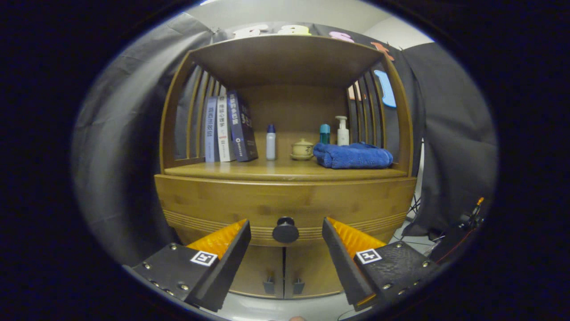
What is the distance between the lidded ceramic cup @ 302,149 and the pump bottle @ 342,131, measured point to point? About 6.8 inches
In the actual world, the small white bottle @ 270,142 is how far from the teal bottle @ 324,133? About 7.5 inches
Of the folded blue towel @ 352,155 and the teal bottle @ 324,133, which one is farther from the camera? The teal bottle
Estimate the camera's range to the pump bottle @ 342,131. About 19.4 inches
How do the small white bottle @ 270,142 and the round dark knob @ 285,230 compare, which is closer to the camera? The round dark knob
Estimate how far from the lens the lidded ceramic cup @ 302,149 is. About 18.6 inches
Tell me how far into the scene the surface at 203,138 sits, measured from the camera. About 15.7 inches
how much further back is the surface at 287,154 compared to the surface at 213,140 About 7.3 inches
